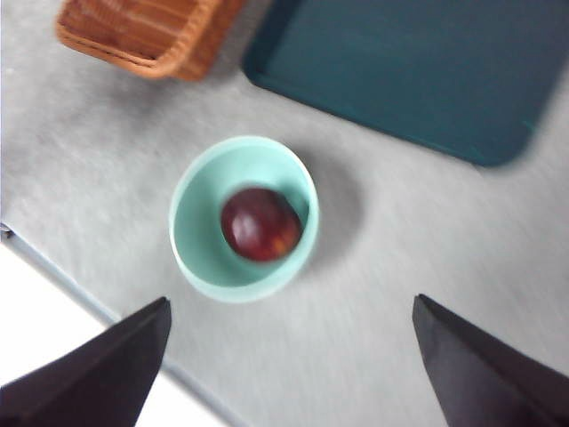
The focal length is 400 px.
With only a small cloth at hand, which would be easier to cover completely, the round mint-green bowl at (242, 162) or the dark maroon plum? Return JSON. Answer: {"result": "the dark maroon plum"}
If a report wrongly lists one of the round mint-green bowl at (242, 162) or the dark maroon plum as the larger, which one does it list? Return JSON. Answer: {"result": "the dark maroon plum"}
